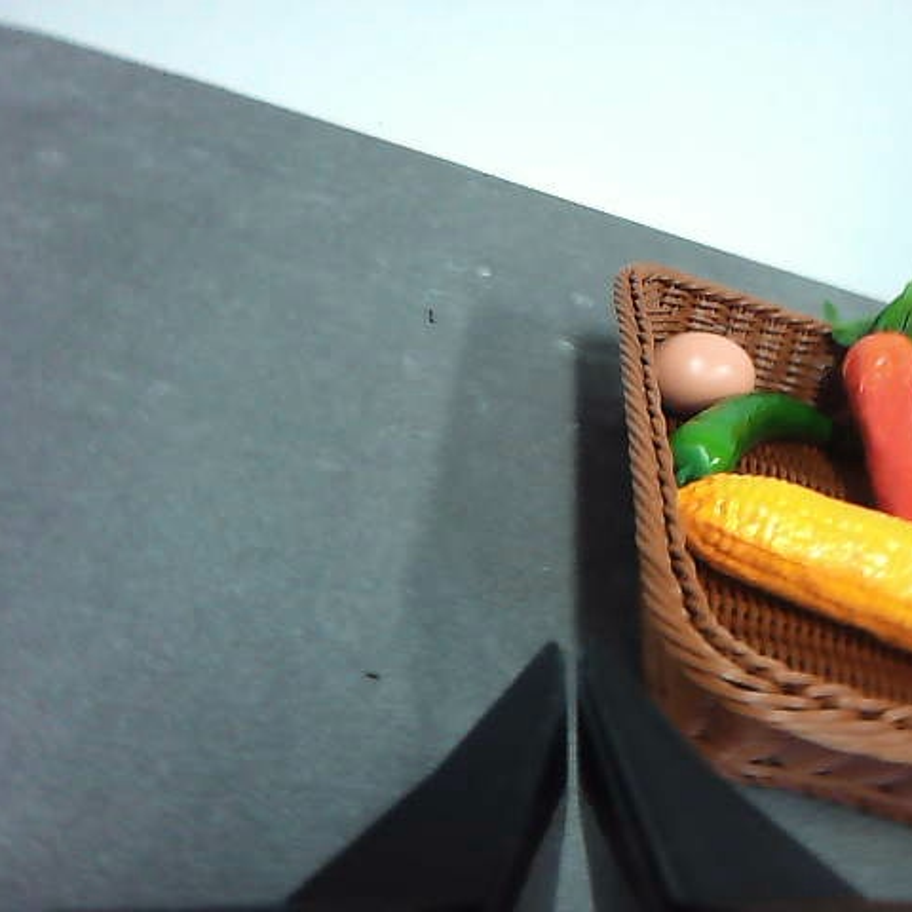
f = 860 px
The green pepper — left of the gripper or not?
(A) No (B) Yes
A
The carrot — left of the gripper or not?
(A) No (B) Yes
A
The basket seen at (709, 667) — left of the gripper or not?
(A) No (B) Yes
A
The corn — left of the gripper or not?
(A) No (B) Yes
A
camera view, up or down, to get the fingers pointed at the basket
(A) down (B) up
A
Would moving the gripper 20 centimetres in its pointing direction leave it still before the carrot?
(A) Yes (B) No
A
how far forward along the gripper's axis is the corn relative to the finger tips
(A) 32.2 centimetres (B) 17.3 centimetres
B
